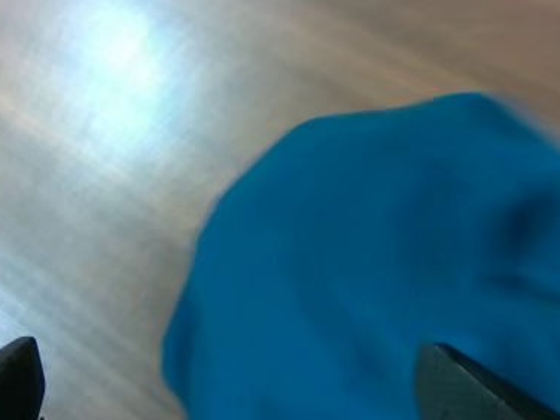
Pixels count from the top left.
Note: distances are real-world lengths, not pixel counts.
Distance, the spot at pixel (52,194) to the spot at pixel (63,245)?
31 mm

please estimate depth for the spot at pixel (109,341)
265 mm

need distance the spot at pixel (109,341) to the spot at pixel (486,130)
229 mm

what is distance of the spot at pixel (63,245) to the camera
273 mm

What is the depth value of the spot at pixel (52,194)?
276 mm

